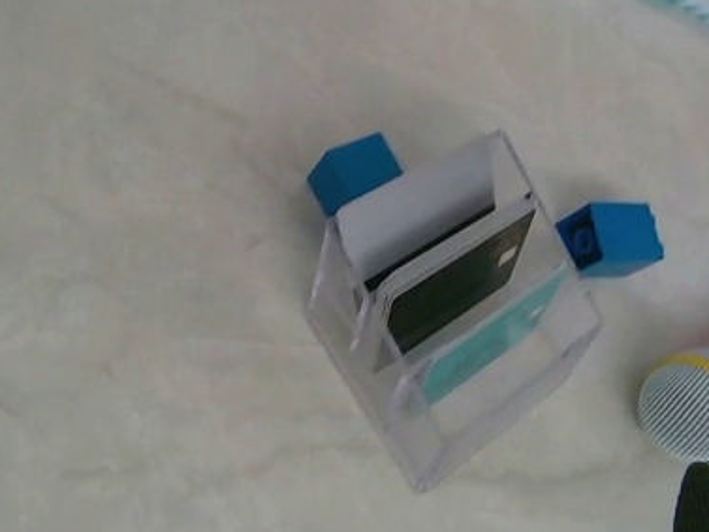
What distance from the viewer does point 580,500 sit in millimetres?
362

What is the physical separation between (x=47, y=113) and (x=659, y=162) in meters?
0.35

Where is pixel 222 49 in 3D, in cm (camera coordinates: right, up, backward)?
(-6.8, 11.2, -37.3)

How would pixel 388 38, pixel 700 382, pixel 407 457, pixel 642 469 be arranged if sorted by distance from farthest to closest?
1. pixel 388 38
2. pixel 642 469
3. pixel 700 382
4. pixel 407 457

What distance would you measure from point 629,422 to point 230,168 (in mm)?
238

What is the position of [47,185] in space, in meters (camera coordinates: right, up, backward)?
(-0.137, 0.036, -0.319)

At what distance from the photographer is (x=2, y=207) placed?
1.016ft

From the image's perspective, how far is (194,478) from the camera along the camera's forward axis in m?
0.30

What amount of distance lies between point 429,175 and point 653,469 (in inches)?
7.67

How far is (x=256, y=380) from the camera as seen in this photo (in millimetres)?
326

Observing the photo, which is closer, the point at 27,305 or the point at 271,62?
the point at 27,305

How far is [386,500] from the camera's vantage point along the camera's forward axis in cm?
32.9

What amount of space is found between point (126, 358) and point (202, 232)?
0.220 ft

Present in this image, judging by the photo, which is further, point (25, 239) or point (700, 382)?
point (700, 382)

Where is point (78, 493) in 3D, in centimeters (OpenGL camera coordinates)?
(-10.8, -8.9, -28.6)

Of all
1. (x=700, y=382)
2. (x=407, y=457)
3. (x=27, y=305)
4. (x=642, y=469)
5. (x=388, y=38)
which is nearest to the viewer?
(x=27, y=305)

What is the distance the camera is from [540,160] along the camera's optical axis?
1.387 feet

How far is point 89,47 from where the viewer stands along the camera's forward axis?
347mm

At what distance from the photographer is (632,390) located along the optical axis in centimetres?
39.4

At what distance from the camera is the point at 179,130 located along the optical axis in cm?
35.0

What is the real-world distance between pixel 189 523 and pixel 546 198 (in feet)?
0.83

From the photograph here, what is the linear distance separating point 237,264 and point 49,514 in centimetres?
12.9

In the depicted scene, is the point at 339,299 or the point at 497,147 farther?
the point at 497,147
